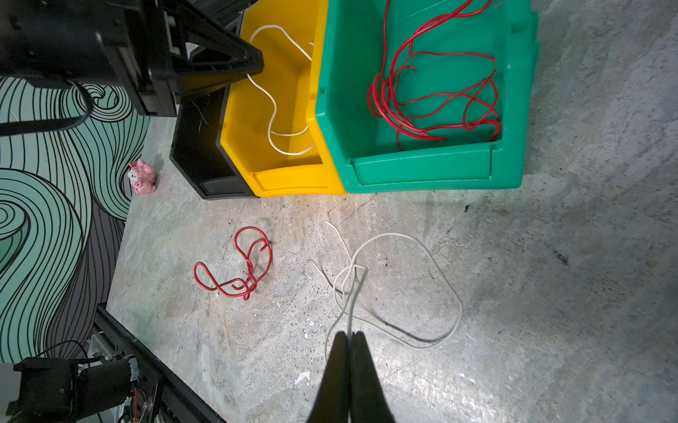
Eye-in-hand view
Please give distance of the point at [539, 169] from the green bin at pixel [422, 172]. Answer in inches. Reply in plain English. About 3.0 inches.
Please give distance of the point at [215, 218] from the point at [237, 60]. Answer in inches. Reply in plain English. About 9.2 inches.
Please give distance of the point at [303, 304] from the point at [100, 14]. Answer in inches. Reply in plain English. About 9.4 inches.
